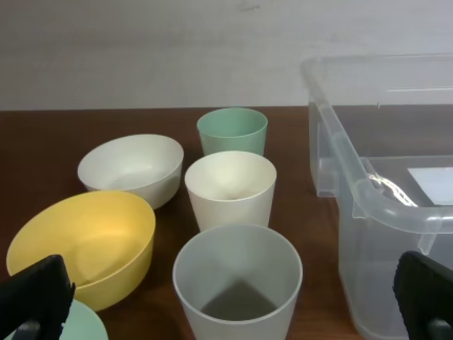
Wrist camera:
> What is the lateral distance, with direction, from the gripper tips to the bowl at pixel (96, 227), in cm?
That's 14.2 centimetres left.
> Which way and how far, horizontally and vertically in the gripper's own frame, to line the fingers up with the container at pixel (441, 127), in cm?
The in-plane displacement from the gripper axis to the container at pixel (441, 127) amounts to 25.4 centimetres right and 8.7 centimetres down.
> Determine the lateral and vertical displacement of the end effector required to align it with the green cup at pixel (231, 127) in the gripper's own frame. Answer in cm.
To center the green cup at pixel (231, 127) on the tool axis, the gripper moves 0.7 centimetres left and 8.3 centimetres down.
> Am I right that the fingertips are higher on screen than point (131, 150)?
Nope.
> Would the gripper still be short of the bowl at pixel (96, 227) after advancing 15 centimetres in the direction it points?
Yep
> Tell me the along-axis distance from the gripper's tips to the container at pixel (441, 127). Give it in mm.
About 322 millimetres along the axis.
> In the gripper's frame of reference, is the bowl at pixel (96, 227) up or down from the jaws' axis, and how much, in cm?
The up/down move of the end effector in its own frame that lines it up with the bowl at pixel (96, 227) is 14.8 centimetres down.
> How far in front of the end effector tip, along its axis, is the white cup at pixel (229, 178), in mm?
The white cup at pixel (229, 178) is 215 millimetres ahead.
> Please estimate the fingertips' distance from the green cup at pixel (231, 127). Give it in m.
Something like 0.321 metres.
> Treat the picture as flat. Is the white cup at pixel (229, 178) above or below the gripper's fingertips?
The white cup at pixel (229, 178) appears above the gripper's fingertips in the picture.
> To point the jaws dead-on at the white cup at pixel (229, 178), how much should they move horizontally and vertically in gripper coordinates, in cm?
Aligning the claw with the white cup at pixel (229, 178) in gripper coordinates takes 0.7 centimetres left and 9.7 centimetres down.
